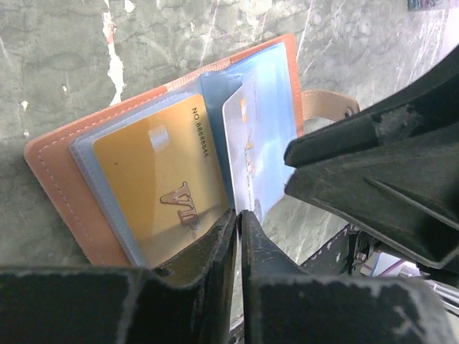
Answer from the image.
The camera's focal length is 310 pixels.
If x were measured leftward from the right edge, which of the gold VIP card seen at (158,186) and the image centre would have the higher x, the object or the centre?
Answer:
the object
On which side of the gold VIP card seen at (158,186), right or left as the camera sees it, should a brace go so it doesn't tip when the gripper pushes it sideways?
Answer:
left
